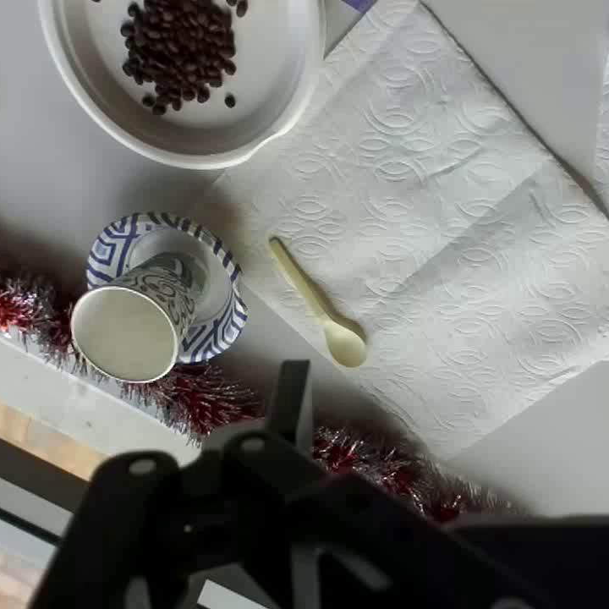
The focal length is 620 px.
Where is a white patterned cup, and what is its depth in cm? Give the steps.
Pixel: (132, 318)
Endpoints: (107, 375), (159, 254)
Apparent size = √((159 − 107)² + (375 − 254)²) = 132 px
True size ≈ 11.1 cm
Depth = focal length × true size ÷ apparent size = 620 × 11.1 ÷ 132 = 52.1 cm
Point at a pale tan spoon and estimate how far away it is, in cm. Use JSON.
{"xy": [342, 331], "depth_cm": 58.9}
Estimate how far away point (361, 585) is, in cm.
8.5
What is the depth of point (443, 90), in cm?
48.8
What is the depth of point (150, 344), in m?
0.50
